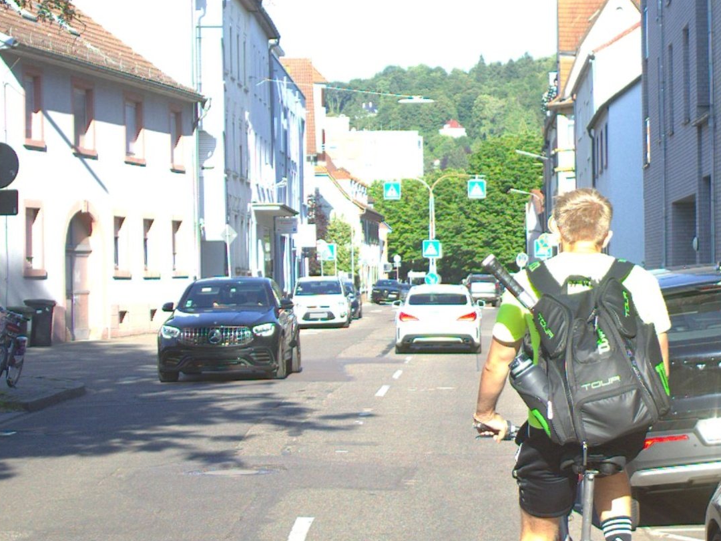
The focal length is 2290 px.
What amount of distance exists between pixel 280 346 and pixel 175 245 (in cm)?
2784

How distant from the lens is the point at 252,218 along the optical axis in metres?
76.4

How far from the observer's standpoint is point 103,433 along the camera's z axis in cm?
2358

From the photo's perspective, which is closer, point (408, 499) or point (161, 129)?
point (408, 499)

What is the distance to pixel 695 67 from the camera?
169ft

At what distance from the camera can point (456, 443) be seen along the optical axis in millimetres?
21866

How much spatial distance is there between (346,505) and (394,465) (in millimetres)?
3131

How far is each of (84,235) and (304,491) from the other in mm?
38770

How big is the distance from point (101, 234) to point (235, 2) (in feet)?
43.8

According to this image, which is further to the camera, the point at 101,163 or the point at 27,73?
the point at 101,163

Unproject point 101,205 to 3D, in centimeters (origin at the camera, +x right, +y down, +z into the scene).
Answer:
(-637, -158, 5637)

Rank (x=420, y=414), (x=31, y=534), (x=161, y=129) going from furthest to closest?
(x=161, y=129), (x=420, y=414), (x=31, y=534)

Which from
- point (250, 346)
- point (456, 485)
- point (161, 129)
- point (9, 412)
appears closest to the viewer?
point (456, 485)

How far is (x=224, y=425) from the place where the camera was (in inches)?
948

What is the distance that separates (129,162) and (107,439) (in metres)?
36.5

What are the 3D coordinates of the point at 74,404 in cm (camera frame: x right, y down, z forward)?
(-363, 169, 2907)

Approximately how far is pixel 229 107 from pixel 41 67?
16.5 meters

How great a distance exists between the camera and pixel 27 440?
23.0 m

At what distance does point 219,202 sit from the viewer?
224ft

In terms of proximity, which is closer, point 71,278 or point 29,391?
point 29,391

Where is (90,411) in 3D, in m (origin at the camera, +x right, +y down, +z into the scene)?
(-3.22, 1.67, 27.33)

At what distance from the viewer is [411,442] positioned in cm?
2176

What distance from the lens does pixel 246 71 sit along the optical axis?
68.6 metres
